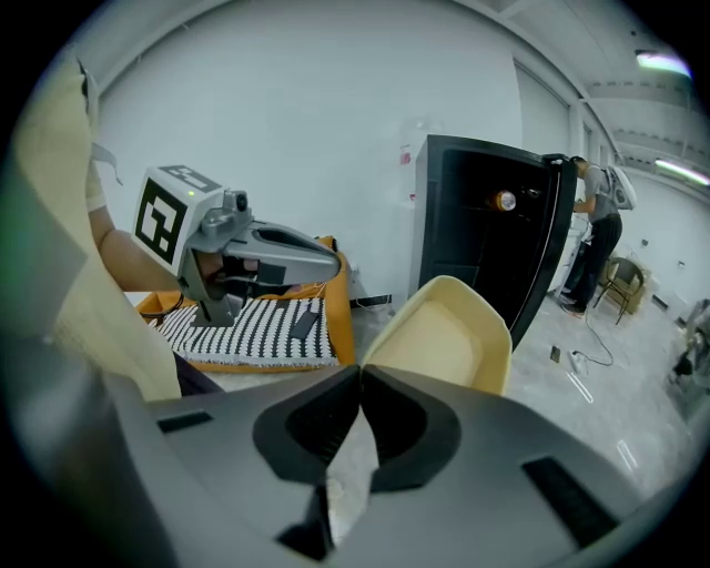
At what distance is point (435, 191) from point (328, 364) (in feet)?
2.400

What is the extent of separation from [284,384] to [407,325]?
0.121 m

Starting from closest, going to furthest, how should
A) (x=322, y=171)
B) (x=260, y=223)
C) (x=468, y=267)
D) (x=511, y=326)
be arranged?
(x=260, y=223) → (x=511, y=326) → (x=468, y=267) → (x=322, y=171)

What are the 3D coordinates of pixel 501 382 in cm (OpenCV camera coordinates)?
(15.5, 10.8, 13.1)

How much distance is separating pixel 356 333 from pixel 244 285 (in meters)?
1.097

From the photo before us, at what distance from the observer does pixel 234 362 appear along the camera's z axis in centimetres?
64.7

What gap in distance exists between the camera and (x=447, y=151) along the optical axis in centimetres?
30.1

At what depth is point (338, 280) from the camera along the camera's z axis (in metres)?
0.812

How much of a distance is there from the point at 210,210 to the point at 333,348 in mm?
657

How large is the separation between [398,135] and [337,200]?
1.718ft

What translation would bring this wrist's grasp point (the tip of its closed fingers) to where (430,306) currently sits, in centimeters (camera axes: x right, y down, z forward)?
(8.7, -2.6, 6.8)

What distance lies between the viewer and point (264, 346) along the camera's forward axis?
0.665 metres

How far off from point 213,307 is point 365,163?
1.027 metres

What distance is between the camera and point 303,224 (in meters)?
1.038

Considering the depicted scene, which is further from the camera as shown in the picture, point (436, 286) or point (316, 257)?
point (436, 286)

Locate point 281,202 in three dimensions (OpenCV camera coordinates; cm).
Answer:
(-49.1, -51.0, 95.1)

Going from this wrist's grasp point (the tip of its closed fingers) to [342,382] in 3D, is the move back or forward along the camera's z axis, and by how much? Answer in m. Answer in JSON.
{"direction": "back", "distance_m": 0.020}

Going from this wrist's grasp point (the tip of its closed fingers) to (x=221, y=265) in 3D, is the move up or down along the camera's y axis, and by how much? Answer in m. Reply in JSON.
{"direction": "up", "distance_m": 0.068}

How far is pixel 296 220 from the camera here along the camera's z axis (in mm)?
1020

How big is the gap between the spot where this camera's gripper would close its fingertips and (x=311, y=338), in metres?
0.646

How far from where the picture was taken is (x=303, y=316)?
0.790m

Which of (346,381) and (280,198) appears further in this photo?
(280,198)

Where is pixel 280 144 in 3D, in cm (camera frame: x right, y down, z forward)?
(-45.9, -80.9, 76.5)

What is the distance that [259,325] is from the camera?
0.761 metres

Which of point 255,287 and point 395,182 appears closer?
point 255,287

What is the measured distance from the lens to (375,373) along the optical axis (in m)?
0.094

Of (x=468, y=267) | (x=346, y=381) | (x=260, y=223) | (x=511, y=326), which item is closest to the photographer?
(x=346, y=381)
